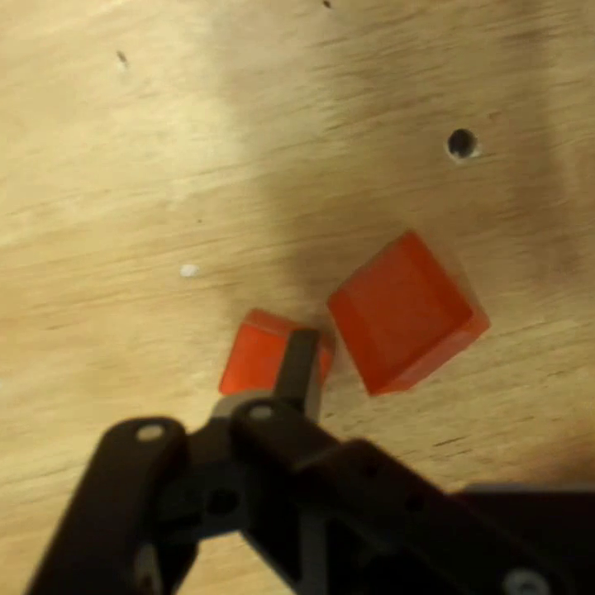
(1) Ignore everything else; how wide is the red-orange block at (407, 319)?
A. 0.040 meters B. 0.087 meters C. 0.018 meters D. 0.189 meters
Solution: A
(2) Say the depth of the red-orange block at (407, 319).
A. 0.188 meters B. 0.038 meters C. 0.065 meters D. 0.110 meters
Solution: A
